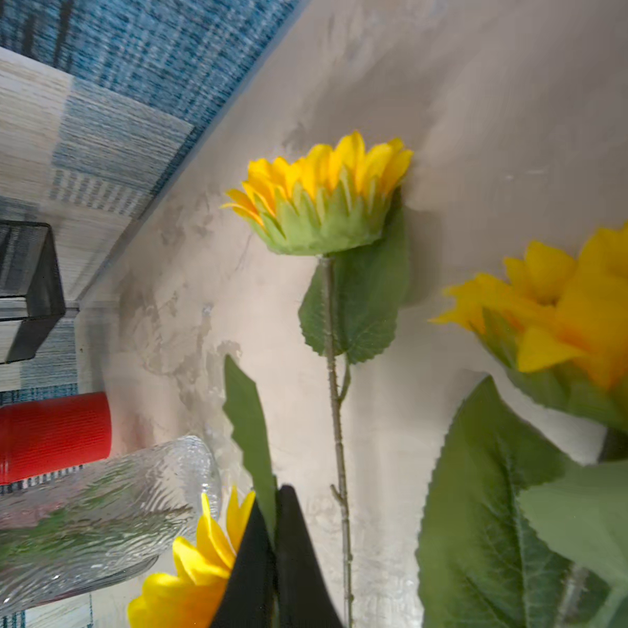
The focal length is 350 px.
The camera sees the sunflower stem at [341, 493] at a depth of 7.9 inches.
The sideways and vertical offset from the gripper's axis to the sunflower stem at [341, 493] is 1.4 inches right and 3.5 inches down.
